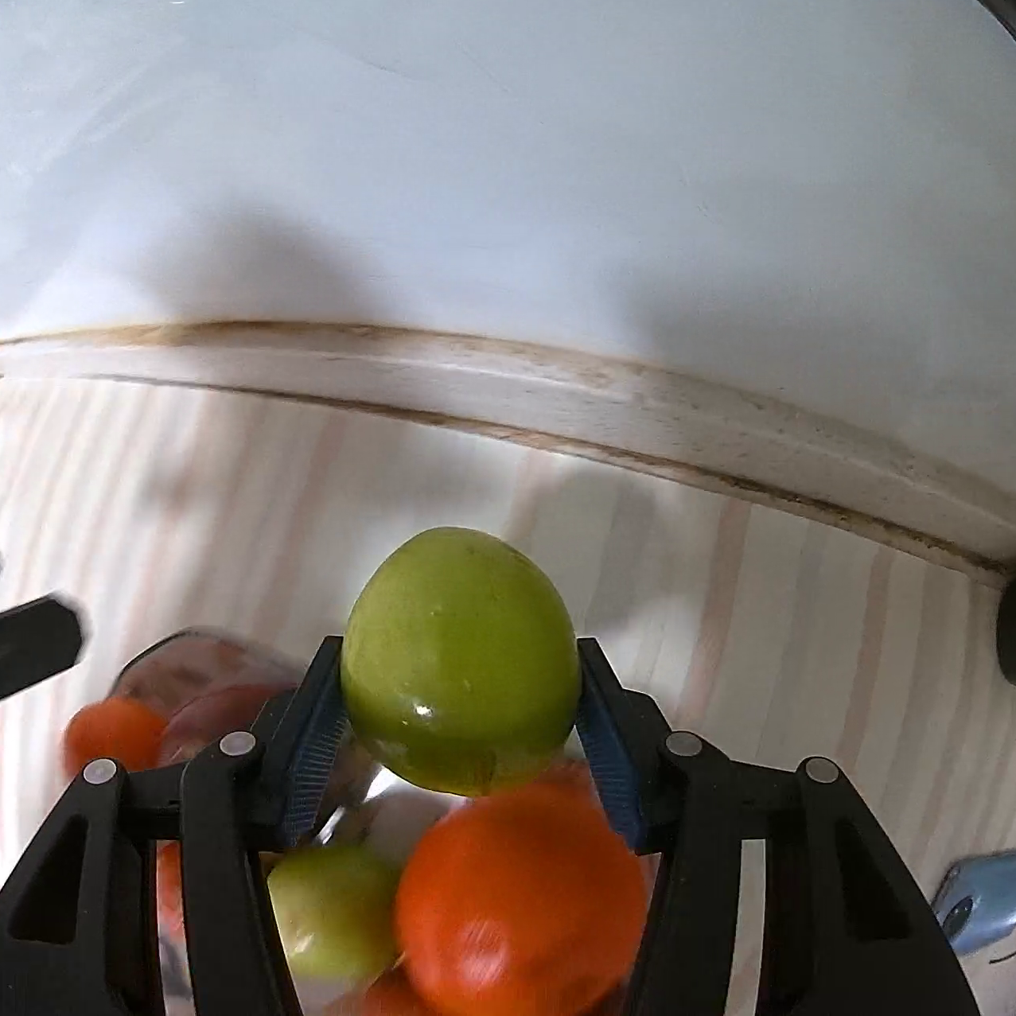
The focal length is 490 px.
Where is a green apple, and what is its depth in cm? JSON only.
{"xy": [460, 644], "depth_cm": 9.0}
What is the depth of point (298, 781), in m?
0.073
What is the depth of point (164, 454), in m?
0.260
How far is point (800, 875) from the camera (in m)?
0.044
